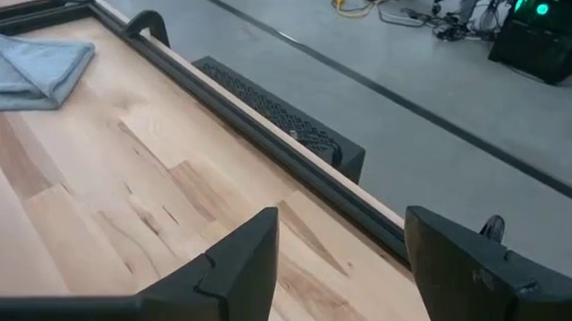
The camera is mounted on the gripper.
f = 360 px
Estimate the distance from the camera to pixel (x=362, y=126). [metres] No need to be exact. -> about 1.8 metres
Guess how far pixel (x=270, y=74) is from the lens. [metres] No need to be exact. -> about 2.1 metres
In terms of depth, which comes first from the camera: pixel (x=187, y=11) or pixel (x=201, y=56)? -> pixel (x=201, y=56)
how far between pixel (x=270, y=74) and pixel (x=201, y=56)
[metres] No need to be exact. -> about 0.5 metres
distance from camera to pixel (x=340, y=72), in metres? No need to be exact. -> about 2.2 metres
